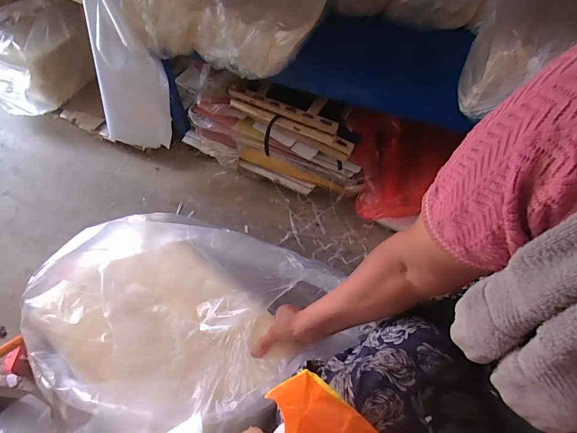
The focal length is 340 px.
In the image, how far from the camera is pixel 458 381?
413 millimetres

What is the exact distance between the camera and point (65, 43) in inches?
48.11

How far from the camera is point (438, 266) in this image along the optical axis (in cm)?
35.1

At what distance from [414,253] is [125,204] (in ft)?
3.202

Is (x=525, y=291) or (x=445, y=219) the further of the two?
(x=445, y=219)

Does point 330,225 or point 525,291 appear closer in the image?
point 525,291

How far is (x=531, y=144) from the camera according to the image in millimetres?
205

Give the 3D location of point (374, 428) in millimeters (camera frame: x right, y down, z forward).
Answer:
(88, 223, 367)

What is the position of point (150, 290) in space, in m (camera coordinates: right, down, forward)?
(-0.284, 0.152, 0.663)

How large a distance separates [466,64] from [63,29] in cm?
145.2

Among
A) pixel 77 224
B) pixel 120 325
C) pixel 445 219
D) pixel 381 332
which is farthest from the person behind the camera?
pixel 77 224

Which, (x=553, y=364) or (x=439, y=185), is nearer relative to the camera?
(x=553, y=364)

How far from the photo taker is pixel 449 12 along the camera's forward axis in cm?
79.0

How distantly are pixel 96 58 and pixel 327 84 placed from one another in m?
0.601

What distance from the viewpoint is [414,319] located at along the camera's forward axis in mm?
457

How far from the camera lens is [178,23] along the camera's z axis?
28.60 inches

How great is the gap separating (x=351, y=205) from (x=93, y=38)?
0.855 meters

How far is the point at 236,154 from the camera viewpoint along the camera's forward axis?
43.62 inches

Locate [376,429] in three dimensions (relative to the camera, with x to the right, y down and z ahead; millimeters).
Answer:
(91, 226, 369)

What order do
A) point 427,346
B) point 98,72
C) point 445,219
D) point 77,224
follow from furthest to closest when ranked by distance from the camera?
1. point 77,224
2. point 98,72
3. point 427,346
4. point 445,219

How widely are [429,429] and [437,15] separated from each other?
2.678 feet

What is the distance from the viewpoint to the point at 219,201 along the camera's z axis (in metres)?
1.103

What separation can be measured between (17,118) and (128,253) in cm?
116.1
